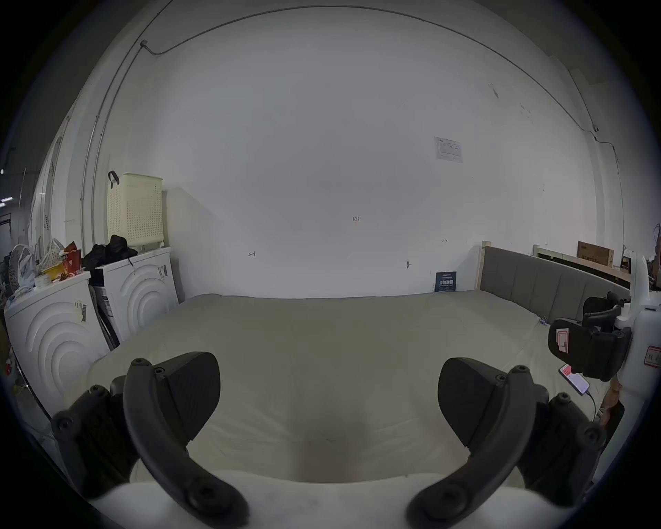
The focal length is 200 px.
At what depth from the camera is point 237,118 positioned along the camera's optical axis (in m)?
0.95

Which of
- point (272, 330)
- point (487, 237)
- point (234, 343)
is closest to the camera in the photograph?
point (234, 343)

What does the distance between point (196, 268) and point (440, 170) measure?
1.78m

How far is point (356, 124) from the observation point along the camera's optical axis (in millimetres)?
992

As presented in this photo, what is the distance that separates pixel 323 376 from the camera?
0.51 meters

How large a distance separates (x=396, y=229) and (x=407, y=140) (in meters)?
0.59

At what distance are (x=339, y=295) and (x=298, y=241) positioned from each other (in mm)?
419

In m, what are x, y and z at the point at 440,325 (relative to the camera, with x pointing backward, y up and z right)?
(-0.746, -0.266, 0.479)

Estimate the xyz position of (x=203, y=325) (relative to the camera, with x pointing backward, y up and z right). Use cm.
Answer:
(-75.5, -28.1, -58.9)

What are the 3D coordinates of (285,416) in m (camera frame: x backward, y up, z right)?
(-0.370, -0.361, -0.109)

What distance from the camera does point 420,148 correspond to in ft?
3.36

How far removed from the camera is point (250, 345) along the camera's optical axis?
2.145 feet

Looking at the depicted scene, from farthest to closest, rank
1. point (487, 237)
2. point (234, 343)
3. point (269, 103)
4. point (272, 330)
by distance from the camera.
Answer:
point (487, 237) > point (269, 103) > point (272, 330) > point (234, 343)

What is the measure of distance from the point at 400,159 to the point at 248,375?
1.31m

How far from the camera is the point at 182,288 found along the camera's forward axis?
118.7 centimetres

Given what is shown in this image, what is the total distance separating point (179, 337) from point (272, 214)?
0.82 m

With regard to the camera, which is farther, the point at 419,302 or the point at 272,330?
the point at 419,302

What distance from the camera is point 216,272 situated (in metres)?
1.17

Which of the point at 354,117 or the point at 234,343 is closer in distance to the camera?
the point at 234,343

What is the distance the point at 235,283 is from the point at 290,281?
37.7 centimetres

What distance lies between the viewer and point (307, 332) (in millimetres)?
768

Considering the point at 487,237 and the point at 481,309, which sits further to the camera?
the point at 487,237

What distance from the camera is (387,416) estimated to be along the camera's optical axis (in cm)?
36.2
